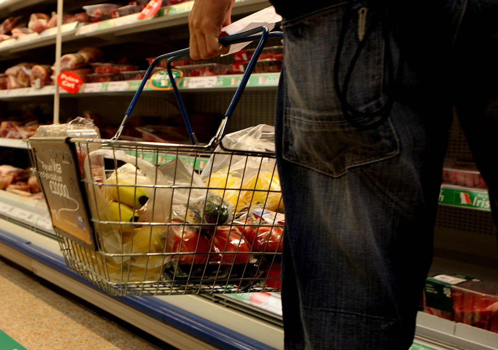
Question: Please identify which of the white paper receipt and the surface at (x=421, y=165) is nearest the camera.
Answer: the surface at (x=421, y=165)

Question: Distance of the plastic bag at (x=246, y=170) from camera < 220 centimetres?
Answer: yes

Question: Out of the surface at (x=229, y=273) and the surface at (x=351, y=180), which is closer in?
Answer: the surface at (x=351, y=180)

Question: i need the depth for the shopping basket at (x=166, y=206)
A rough figure will do.
Answer: around 103 centimetres

Question: the camera and the bunch of bananas less than 49 centimetres apart?
Answer: no

Question: How much distance separates the camera from the surface at (x=413, y=29)? A rough figure will do.
Answer: around 77 centimetres

Question: Checking: how far is the shopping basket at (x=166, y=206) from the bunch of bananas at (x=125, y=204)? A rough figure will do.
Answer: around 7 centimetres

